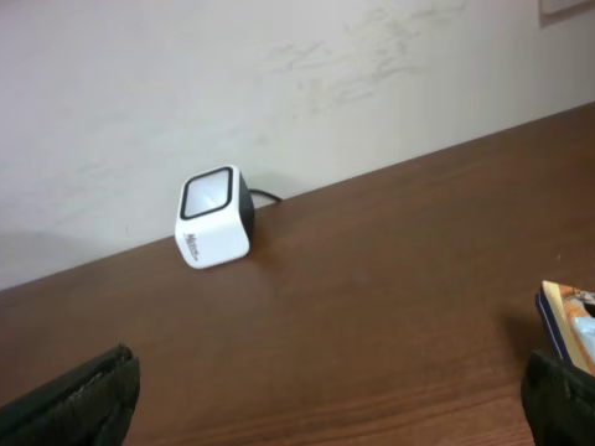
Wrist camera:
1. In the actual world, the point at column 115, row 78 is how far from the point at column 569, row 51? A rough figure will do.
approximately 63 centimetres
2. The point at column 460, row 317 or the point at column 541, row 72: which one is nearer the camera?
the point at column 460, row 317
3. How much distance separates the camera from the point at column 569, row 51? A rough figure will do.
approximately 53 centimetres
